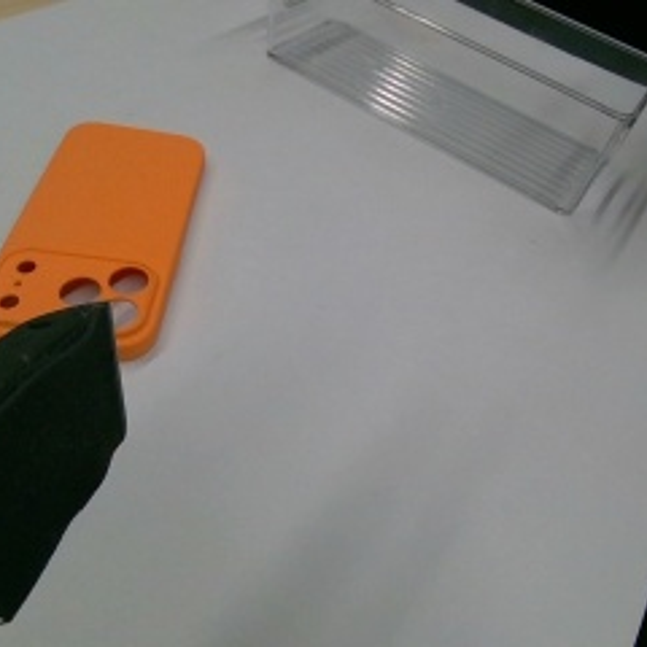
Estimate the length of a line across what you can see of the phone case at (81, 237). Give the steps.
Physical size ≈ 7.5 cm
Opposite edges: (18, 220), (176, 264)
Size in pixels = √((176 - 18)² + (264 - 220)²) = 164 px
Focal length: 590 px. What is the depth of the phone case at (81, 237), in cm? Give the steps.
Depth = focal length · physical size / size in pixels = 590 · 7.5 / 164 = 27.0 cm
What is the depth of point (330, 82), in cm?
42.0
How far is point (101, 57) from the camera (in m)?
0.387
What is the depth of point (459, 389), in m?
0.270
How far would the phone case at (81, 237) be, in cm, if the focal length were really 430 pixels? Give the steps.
Depth = focal length · physical size / size in pixels = 430 · 7.5 / 164 = 19.7 cm
